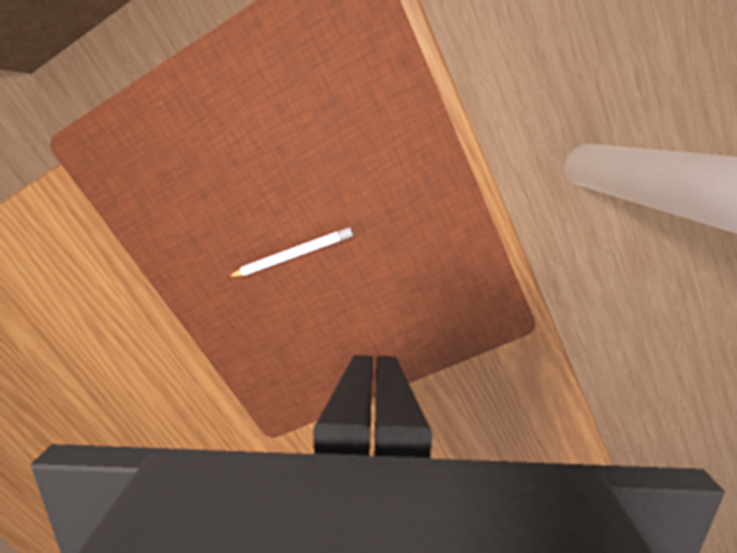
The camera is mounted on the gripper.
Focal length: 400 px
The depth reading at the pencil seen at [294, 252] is 0.333 m.
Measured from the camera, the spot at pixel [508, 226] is 0.328 m away.
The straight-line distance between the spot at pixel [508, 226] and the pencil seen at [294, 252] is 0.178 m.
